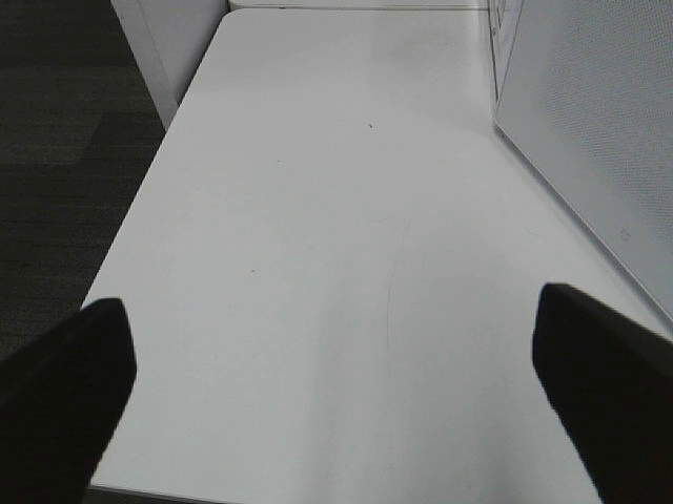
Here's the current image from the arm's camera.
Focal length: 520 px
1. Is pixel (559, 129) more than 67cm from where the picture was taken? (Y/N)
N.
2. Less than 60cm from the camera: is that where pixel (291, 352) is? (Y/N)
Y.
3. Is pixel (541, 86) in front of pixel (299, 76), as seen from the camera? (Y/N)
Y.
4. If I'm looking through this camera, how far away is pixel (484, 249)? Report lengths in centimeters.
43.4
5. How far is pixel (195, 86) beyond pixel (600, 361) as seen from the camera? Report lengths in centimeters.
49.8
